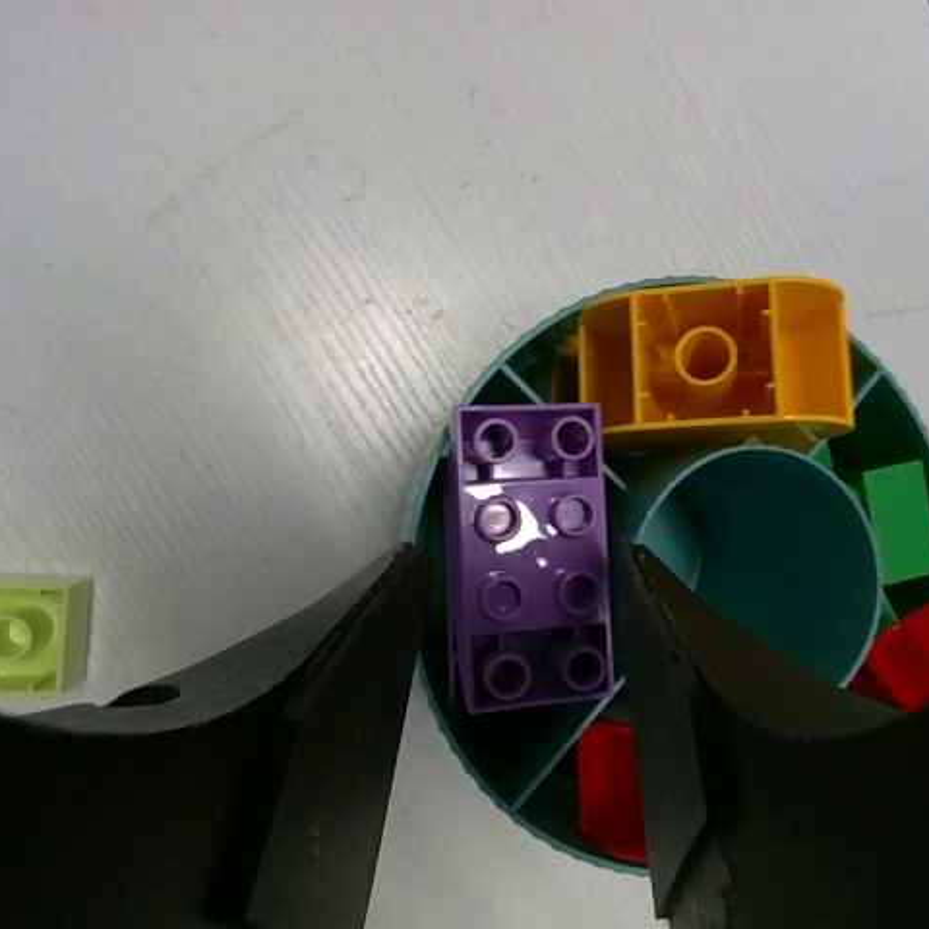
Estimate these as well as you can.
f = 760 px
### Does the lime green lego at pixel (16, 629) sit sideways between the purple lego at pixel (527, 521) and the image's right edge?
no

### A vertical partition drawn in the image halfway between the lime green lego at pixel (16, 629) and the purple lego at pixel (527, 521) splits the picture in two. Which part holds the lime green lego at pixel (16, 629): right or left?
left

